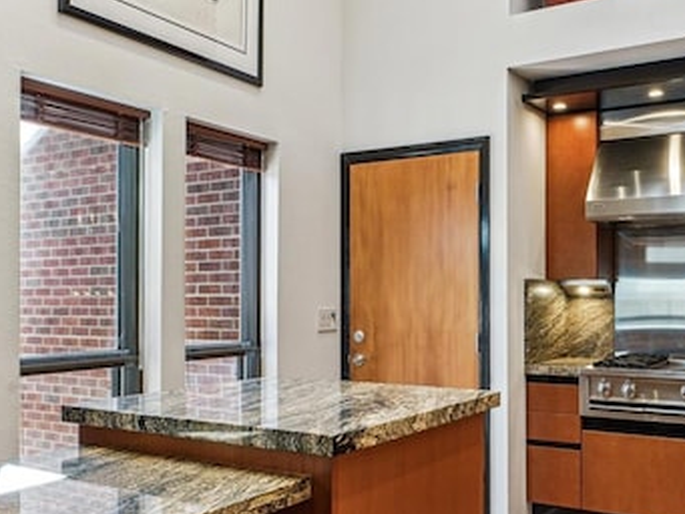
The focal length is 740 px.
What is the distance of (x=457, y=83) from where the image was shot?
372 cm

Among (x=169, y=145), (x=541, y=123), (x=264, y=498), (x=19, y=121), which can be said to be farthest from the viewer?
(x=541, y=123)

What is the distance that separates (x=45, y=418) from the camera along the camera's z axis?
283 cm

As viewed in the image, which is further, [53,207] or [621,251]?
[621,251]

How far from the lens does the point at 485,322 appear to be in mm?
3537

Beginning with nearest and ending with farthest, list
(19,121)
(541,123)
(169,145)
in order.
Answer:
(19,121)
(169,145)
(541,123)

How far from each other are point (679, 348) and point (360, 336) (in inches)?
68.2

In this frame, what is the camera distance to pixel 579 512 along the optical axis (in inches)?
138

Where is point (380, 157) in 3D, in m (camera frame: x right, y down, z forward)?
(0.21, -0.53, 3.96)

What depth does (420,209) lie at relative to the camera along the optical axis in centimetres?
380

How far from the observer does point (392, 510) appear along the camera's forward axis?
1608 millimetres

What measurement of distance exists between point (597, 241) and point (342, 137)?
1.51 m

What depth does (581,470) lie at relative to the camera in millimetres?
3411

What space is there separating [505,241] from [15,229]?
2.04 metres

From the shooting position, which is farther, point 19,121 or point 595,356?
point 595,356

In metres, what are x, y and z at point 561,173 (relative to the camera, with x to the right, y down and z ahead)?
(1.17, -0.45, 3.83)

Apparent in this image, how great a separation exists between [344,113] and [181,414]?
2.70 metres

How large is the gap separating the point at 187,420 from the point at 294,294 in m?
2.16

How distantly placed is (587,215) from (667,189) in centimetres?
41

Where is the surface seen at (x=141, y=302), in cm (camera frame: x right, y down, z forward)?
(-81, 19, 318)

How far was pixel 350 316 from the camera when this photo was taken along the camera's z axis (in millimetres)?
4073

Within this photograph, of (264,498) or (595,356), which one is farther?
(595,356)

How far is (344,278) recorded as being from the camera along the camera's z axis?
13.5 feet
